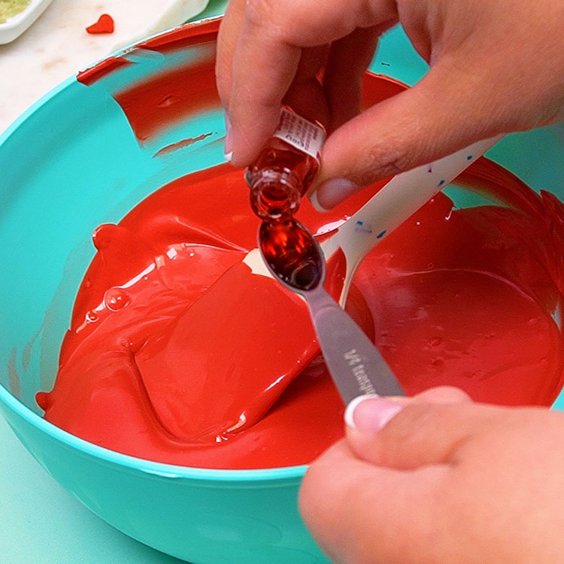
Q: Camera-to-small glass flavoring bottle range in millimeters? Roughly is fine. Use a full sentence.
A: In this image, the depth of the small glass flavoring bottle is roughly 365 millimetres.
Q: what depth is the spatula handle at (400, 201) at
Answer in millimeters. Roughly is fine. Use a full sentence.
A: The spatula handle at (400, 201) has a depth from the camera of 437 millimetres.
Q: Please report the distance between the lens and the spoon handle at (348, 350). Answer in millimeters. Roughly is fine. Use a full sentence.
A: From the viewpoint of this photo, the spoon handle at (348, 350) is 315 millimetres away.
